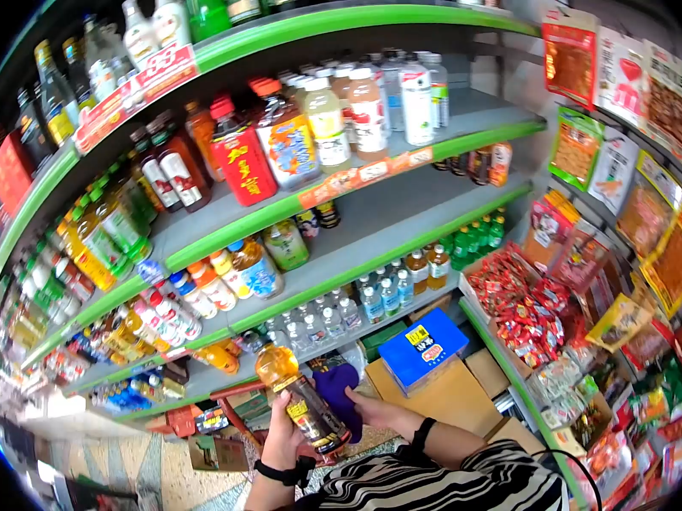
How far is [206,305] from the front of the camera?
2.200ft

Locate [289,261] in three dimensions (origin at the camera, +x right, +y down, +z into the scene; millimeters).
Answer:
(-142, 17, 712)

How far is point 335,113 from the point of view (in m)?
0.42

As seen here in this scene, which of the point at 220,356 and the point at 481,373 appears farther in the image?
the point at 481,373

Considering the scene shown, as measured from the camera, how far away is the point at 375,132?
0.47 meters

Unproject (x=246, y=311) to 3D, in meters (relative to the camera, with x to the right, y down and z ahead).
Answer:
(-0.271, 0.160, 0.711)

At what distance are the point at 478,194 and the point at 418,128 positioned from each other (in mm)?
436

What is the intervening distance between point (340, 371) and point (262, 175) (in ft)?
1.32

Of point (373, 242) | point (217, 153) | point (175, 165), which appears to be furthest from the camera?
point (373, 242)

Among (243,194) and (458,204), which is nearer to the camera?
(243,194)

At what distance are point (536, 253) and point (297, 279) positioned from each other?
798 millimetres

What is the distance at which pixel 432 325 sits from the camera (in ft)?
2.91

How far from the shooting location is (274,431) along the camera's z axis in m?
0.35

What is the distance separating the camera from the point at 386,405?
17.54 inches

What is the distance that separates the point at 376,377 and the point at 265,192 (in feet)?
3.07

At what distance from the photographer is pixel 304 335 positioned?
88.6 centimetres

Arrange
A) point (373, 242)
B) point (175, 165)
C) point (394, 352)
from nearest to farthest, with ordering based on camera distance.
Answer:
1. point (175, 165)
2. point (373, 242)
3. point (394, 352)

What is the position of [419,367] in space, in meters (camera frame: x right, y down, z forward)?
(0.264, 0.383, 0.811)

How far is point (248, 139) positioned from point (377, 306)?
0.70m

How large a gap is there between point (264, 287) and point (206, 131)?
0.42 meters

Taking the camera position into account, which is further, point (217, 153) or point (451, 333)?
point (451, 333)

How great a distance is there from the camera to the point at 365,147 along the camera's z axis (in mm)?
497

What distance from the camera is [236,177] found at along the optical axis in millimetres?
448
